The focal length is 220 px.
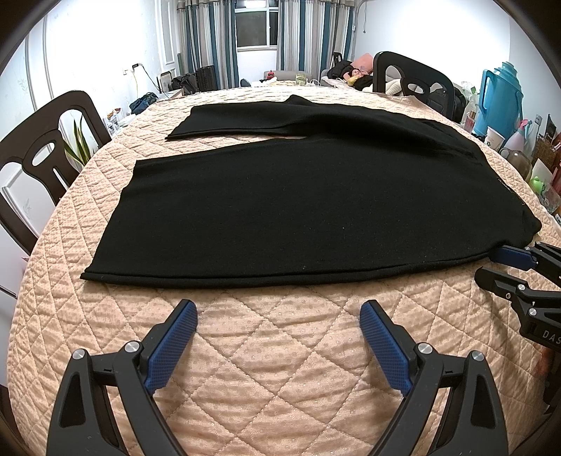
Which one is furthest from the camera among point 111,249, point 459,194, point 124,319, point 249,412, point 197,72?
point 197,72

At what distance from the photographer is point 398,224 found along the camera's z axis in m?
0.149

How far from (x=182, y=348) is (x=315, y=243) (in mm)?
100

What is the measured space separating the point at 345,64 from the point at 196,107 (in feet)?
10.785

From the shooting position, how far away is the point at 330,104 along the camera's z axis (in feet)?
1.118

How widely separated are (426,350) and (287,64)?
4255mm

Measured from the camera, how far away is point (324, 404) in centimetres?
8.0

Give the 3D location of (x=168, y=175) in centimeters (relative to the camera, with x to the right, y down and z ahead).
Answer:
(-10.9, -6.7, 19.1)

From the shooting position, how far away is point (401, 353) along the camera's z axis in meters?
0.065

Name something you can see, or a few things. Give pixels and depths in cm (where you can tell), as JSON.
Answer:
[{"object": "blue thermos jug", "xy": [501, 98]}, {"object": "peach quilted cover", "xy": [274, 351], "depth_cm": 9.9}, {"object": "paper cup", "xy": [494, 139]}]

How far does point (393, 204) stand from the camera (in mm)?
163

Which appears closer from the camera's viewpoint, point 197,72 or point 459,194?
point 459,194

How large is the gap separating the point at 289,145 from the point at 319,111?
0.071 metres

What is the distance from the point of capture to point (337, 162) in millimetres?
199

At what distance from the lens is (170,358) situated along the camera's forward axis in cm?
7.5

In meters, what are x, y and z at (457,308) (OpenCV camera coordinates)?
(0.127, 0.047, 0.106)

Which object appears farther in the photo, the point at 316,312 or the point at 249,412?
the point at 316,312

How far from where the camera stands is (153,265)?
0.412ft
